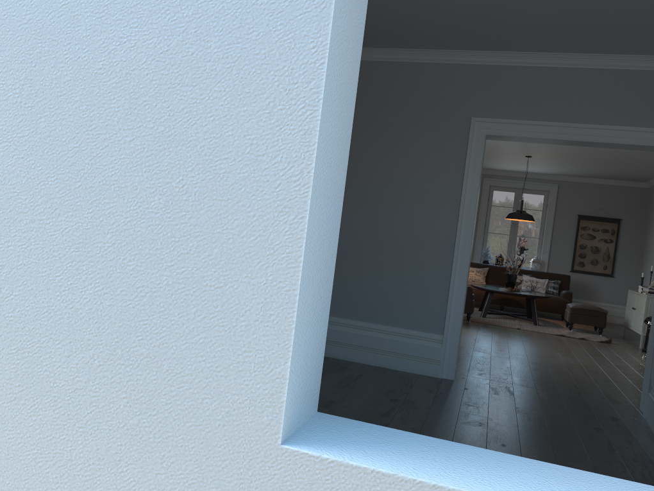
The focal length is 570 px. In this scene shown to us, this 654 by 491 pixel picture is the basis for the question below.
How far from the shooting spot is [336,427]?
1.05 m

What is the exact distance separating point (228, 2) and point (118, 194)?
1.28ft

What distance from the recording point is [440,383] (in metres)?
4.61

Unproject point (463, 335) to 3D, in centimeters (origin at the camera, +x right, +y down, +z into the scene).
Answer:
(173, 114, 723)

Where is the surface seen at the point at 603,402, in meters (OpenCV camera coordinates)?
(2.26, 1.28, 4.66)

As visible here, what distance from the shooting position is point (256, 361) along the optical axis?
95cm

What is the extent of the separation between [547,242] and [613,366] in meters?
5.29

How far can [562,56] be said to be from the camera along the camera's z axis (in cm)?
452

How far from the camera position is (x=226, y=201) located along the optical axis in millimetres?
968

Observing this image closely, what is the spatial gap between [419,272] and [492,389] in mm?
1117

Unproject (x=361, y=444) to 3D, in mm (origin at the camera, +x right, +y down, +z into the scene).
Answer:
(60, 343, 984)

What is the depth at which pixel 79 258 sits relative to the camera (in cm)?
105

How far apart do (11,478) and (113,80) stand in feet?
2.56

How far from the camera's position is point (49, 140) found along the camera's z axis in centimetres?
108

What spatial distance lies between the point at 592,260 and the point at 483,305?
2.72m

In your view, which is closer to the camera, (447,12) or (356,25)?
(356,25)

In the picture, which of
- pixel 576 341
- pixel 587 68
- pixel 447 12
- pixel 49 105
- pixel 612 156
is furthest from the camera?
pixel 612 156

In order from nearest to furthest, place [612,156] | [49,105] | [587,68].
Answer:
1. [49,105]
2. [587,68]
3. [612,156]

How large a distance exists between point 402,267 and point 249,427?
159 inches

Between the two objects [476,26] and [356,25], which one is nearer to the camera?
[356,25]

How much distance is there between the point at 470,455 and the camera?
3.27 feet

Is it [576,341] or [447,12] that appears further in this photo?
[576,341]

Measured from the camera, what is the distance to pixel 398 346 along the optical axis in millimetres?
4889
